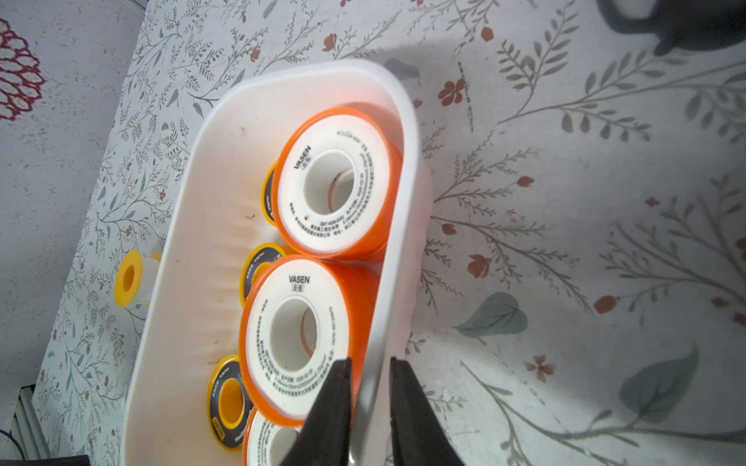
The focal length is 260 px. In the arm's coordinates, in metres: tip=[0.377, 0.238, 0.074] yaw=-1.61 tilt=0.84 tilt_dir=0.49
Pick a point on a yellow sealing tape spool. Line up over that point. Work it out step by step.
Yellow sealing tape spool: at (229, 403)
Where the gripper would land: (370, 376)
Gap right in the image ≈ -0.136 m
Gap up in the image ≈ -0.043 m
Image right, in the arm's axes = (cos(yaw), sin(yaw)) = (cos(-1.61), sin(-1.61)) = (-0.039, -0.999)
Image up, in the arm's axes = (-sin(yaw), cos(yaw)) = (0.999, -0.039)
Move = gap right × image right + gap up × image up = -0.136 × (-0.039, -0.999) + (-0.043) × (0.999, -0.039) = (-0.038, 0.138) m
New position = tip + move = (0.377, 0.238) + (-0.038, 0.138) = (0.339, 0.376) m
Distance to move = √((-0.038)² + 0.138²) = 0.143 m
Lined up before the move (within 0.02 m)? 0.143 ≥ 0.02, so no
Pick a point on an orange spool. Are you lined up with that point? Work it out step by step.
Orange spool: at (335, 181)
Where the gripper would land: (370, 376)
Gap right in the image ≈ -0.033 m
Gap up in the image ≈ 0.084 m
Image right, in the arm's axes = (cos(yaw), sin(yaw)) = (cos(-1.61), sin(-1.61)) = (-0.039, -0.999)
Image up, in the arm's axes = (-sin(yaw), cos(yaw)) = (0.999, -0.039)
Move = gap right × image right + gap up × image up = -0.033 × (-0.039, -0.999) + 0.084 × (0.999, -0.039) = (0.085, 0.030) m
New position = tip + move = (0.377, 0.238) + (0.085, 0.030) = (0.462, 0.268) m
Distance to move = √(0.085² + 0.030²) = 0.090 m
Lined up (within 0.02 m)? 0.090 ≥ 0.02, so no
